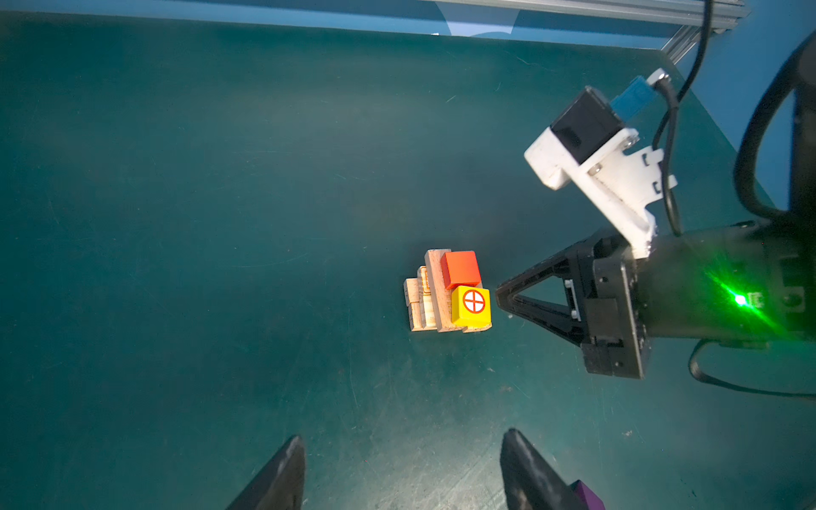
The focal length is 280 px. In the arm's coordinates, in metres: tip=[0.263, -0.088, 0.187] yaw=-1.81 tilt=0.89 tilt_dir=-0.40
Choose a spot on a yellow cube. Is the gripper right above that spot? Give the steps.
Yellow cube: pixel (468, 298)
Spot straight below the gripper: (360, 424)
Offset right in the image ≈ 0.083 m
Offset up in the image ≈ 0.091 m
Image right, in the arm's axes = (cos(yaw), sin(yaw)) = (cos(-1.81), sin(-1.81)) = (-0.237, -0.972)
Image up, in the arm's axes = (-sin(yaw), cos(yaw)) = (0.972, -0.237)
Move = offset right × image right + offset up × image up = 0.083 × (-0.237, -0.972) + 0.091 × (0.972, -0.237) = (0.069, -0.102) m
New position = tip + move = (0.263, -0.088) + (0.069, -0.102) = (0.332, -0.190) m
Length of the move = √(0.069² + (-0.102)²) = 0.123 m
Lined up (within 0.02 m)? 0.123 ≥ 0.02, so no
